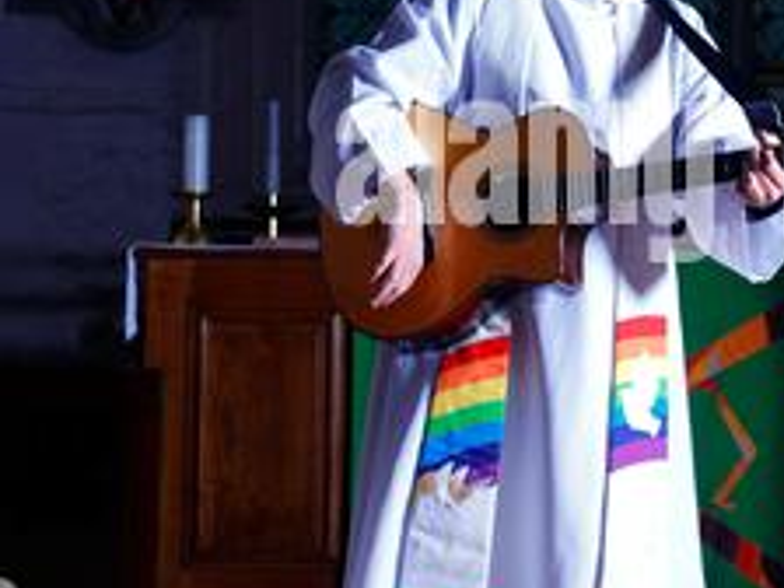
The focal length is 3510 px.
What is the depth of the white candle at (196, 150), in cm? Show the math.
Opposite edges: (196, 113), (196, 196)
Real size ≈ 19.6 cm
Apparent size = 196 - 113 = 83 px
Distance = focal length * real size / apparent size = 3510 * 19.6 / 83 = 828.9 cm
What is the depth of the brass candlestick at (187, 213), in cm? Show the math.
Opposite edges: (197, 192), (186, 244)
Real size ≈ 12.6 cm
Apparent size = sqrt((197 - 186)^2 + (244 - 192)^2) = 53 px
Distance = focal length * real size / apparent size = 3510 * 12.6 / 53 = 834.5 cm
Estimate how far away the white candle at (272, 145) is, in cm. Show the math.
Opposite edges: (272, 99), (272, 204)
Real size ≈ 26.3 cm
Apparent size = 204 - 99 = 105 px
Distance = focal length * real size / apparent size = 3510 * 26.3 / 105 = 879.2 cm
